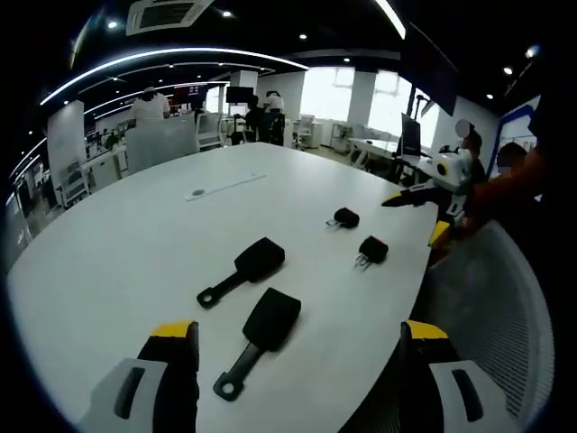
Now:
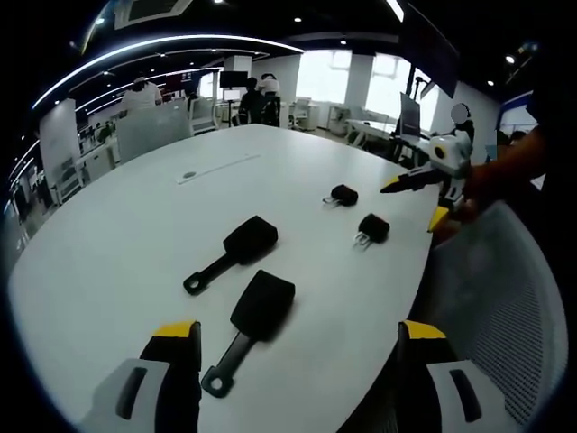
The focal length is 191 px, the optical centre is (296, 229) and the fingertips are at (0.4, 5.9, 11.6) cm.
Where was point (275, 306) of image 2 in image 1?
[282, 320]
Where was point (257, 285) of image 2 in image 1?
[266, 301]
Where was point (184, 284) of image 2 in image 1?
[197, 298]
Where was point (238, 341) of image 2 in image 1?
[248, 350]
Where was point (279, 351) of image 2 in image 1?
[286, 360]
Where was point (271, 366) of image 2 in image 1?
[279, 373]
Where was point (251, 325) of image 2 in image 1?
[261, 336]
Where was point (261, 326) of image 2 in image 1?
[270, 337]
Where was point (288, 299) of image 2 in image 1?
[295, 314]
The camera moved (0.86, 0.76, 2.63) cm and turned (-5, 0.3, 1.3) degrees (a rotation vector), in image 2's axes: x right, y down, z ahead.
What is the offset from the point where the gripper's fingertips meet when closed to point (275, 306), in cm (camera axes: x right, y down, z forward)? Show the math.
Match in image 1: (282, 320)
Lens distortion: small
Corrected for the turn = (282, 320) rotated by (5, -0.3, -1.3) degrees = (283, 301)
Parallax in x = 283 - 275 = 8 px, too small to triangulate
Depth ≈ 19.1 cm
Right of the camera ≈ -2.2 cm
Down from the camera ≈ 8.2 cm
From the fingertips = (right, down, depth) - fingertips = (-2.2, 8.2, 19.1) - (0.4, 5.9, 11.6) = (-2.6, 2.3, 7.5) cm
Between the fingers? no
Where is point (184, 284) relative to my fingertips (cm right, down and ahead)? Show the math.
Match in image 1: (197, 298)
Lens distortion: too large to triangulate
Depth ≈ 21.2 cm
Right of the camera ≈ -14.6 cm
Down from the camera ≈ 7.2 cm
From the fingertips = (right, down, depth) - fingertips = (-14.6, 7.2, 21.2) - (0.4, 5.9, 11.6) = (-15.0, 1.3, 9.6) cm
Between the fingers? no
